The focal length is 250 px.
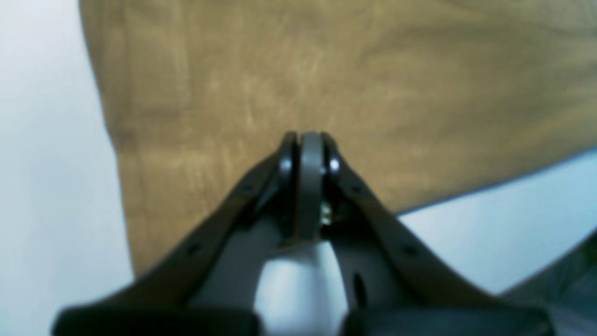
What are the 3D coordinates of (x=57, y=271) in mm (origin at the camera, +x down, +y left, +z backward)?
(45, 109, -110)

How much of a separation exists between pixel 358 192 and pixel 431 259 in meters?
0.032

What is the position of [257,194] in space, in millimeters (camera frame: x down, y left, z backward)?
(8, 15, -85)

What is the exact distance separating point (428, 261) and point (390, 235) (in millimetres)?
11

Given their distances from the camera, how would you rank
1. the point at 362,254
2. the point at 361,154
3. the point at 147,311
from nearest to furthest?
1. the point at 147,311
2. the point at 362,254
3. the point at 361,154

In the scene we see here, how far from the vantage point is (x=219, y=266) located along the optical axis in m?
0.061

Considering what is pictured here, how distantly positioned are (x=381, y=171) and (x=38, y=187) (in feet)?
0.544

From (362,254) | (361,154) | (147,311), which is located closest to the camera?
(147,311)

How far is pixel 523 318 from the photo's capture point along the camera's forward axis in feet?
0.130

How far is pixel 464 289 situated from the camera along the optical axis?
0.175 feet

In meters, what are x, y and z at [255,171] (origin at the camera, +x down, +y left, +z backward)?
(0.000, 0.019, -0.098)

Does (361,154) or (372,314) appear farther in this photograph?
(361,154)

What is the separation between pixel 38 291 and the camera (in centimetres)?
10.9

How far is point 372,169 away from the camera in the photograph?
0.506 ft

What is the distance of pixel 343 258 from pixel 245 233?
0.128 feet

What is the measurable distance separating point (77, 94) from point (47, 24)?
0.028 metres

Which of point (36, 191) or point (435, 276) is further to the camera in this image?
point (36, 191)

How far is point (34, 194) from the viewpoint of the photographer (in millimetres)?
103

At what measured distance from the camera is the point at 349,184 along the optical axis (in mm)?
91

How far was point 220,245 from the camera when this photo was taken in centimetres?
6.5

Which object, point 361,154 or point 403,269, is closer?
point 403,269

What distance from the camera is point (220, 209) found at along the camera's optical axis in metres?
0.079
